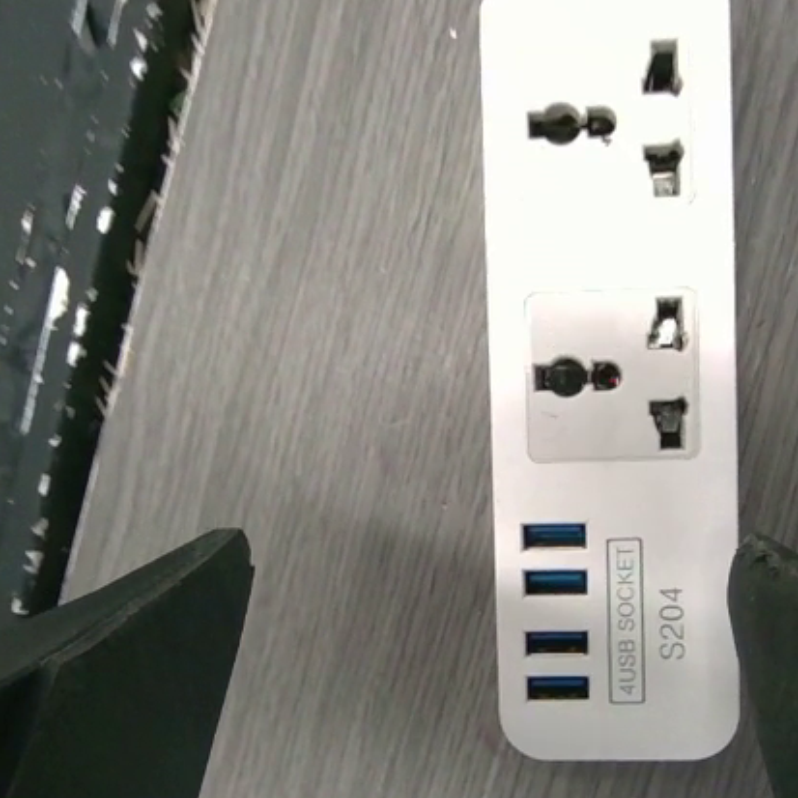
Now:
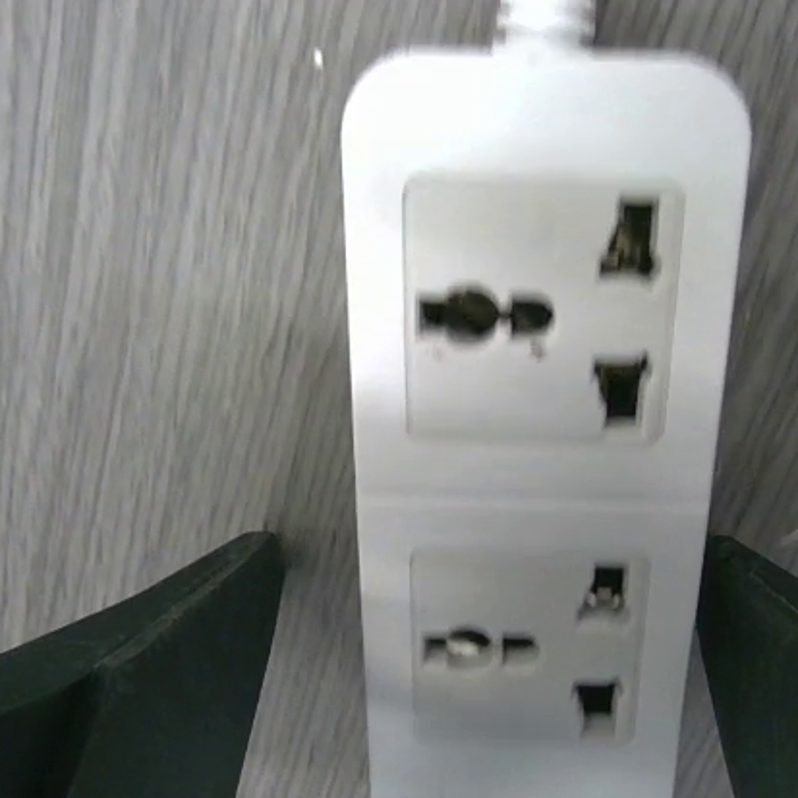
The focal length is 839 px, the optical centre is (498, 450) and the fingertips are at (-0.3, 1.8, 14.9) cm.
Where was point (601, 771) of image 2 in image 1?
[678, 482]
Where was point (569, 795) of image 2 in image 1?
[653, 506]
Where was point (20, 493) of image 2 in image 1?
[225, 349]
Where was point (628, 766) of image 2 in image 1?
[699, 475]
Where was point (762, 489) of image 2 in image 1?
[783, 317]
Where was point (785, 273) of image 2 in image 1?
[776, 148]
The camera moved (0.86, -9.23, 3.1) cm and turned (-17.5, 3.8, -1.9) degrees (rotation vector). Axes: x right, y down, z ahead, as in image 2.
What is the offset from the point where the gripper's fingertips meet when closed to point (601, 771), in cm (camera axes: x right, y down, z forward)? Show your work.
Same point in image 1: (678, 482)
Lens distortion: small
Without the rotation = (678, 482) rotated by (17.5, -3.8, 1.9) degrees = (628, 227)
Shift in y = 227 - 771 = -544 px
Pixels from centre = 227 - 450 = -223 px
Depth = (focal length * move down - pixels from centre * move ahead) / shift = (839 * (-9.23) - (-223) * 3.1) / (-544) = (-7743.97 - (-691.3)) / (-544) = -7052.67 / (-544) = 13.0 cm
Right of the camera = (x - centre x) * depth / focal length = (601 - 498) * 13.0 / 839 = 1.6 cm
Down from the camera = (y - centre y) * depth / focal length = (771 - 450) * 13.0 / 839 = 5.0 cm
Offset = (right, down, depth) - fingertips = (1.6, 5.0, 13.0) - (-0.3, 1.8, 14.9) = (1.9, 3.2, -1.9) cm
Would closing now pinch that exact spot? maybe
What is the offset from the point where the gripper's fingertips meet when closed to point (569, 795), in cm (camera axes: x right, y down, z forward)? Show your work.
Same point in image 1: (653, 506)
Lens distortion: small
Without the rotation = (653, 506) rotated by (17.5, -3.8, 1.9) degrees = (601, 251)
Shift in y = 251 - 795 = -544 px
Pixels from centre = 251 - 450 = -199 px
Depth = (focal length * move down - pixels from centre * move ahead) / shift = (839 * (-9.23) - (-199) * 3.1) / (-544) = (-7743.97 - (-616.9)) / (-544) = -7127.07 / (-544) = 13.1 cm
Right of the camera = (x - centre x) * depth / focal length = (569 - 498) * 13.1 / 839 = 1.1 cm
Down from the camera = (y - centre y) * depth / focal length = (795 - 450) * 13.1 / 839 = 5.4 cm
Offset = (right, down, depth) - fingertips = (1.1, 5.4, 13.1) - (-0.3, 1.8, 14.9) = (1.4, 3.6, -1.8) cm
Would closing now pinch that exact spot? maybe
